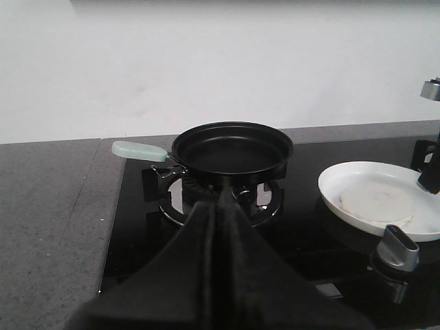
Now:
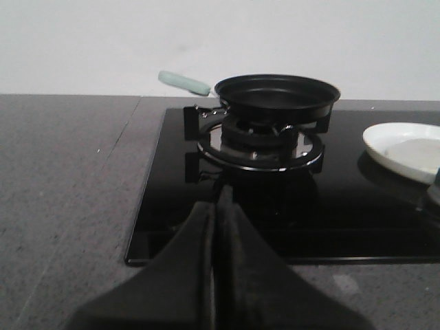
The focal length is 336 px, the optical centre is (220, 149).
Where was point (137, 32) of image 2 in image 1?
[92, 78]
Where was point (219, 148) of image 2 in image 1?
[180, 208]
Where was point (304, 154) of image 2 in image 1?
[264, 207]
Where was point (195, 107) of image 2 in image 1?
[153, 168]
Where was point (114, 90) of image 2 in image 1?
[72, 135]
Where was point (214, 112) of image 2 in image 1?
[173, 172]
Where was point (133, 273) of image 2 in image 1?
out of view
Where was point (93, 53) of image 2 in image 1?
[46, 101]
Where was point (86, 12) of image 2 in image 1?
[36, 62]
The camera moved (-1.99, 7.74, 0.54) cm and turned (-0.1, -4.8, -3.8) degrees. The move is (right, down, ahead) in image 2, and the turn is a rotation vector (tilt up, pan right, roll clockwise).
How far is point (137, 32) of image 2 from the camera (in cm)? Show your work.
Match in image 1: (92, 78)
Lens distortion: small
With the camera's turn undone = (92, 78) rotated by (0.1, 4.8, 3.8) degrees = (128, 72)
Shift in y = 72 − 32 = 40 px
Pixels from centre = 72 − 149 = -77 px
Depth = (focal length × move down − pixels from centre × move ahead) ÷ shift = (336 × 7.74 − (-77) × 0.54) ÷ 40 = (2600.64 − (-41.58)) ÷ 40 = 2642.22 ÷ 40 = 66.1 cm
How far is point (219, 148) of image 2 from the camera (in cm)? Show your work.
Match in image 1: (180, 208)
Lens distortion: small
With the camera's turn undone = (180, 208) rotated by (0.1, 4.8, 3.8) degrees = (205, 205)
Shift in y = 205 − 148 = 57 px
Pixels from centre = 205 − 149 = 56 px
Depth = (focal length × move down − pixels from centre × move ahead) ÷ shift = (336 × 7.74 − 56 × 0.54) ÷ 57 = (2600.64 − 30.24) ÷ 57 = 2570.4 ÷ 57 = 45.1 cm
